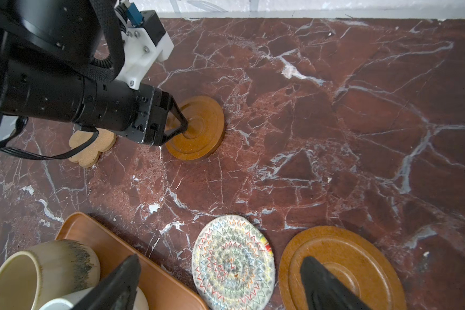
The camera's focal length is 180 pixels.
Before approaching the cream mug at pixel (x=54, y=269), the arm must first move 19.2 centimeters left and 11.6 centimeters down.
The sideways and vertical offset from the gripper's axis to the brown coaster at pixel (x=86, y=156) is 25.9 centimeters left and 6.9 centimeters down.
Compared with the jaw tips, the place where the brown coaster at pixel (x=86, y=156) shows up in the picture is higher.
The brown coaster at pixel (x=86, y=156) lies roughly 38.0 centimeters from the fingertips.
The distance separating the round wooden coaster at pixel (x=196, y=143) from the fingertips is 20.9 centimeters.
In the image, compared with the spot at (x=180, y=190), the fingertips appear lower.
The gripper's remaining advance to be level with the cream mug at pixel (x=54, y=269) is 7.7 centimeters.
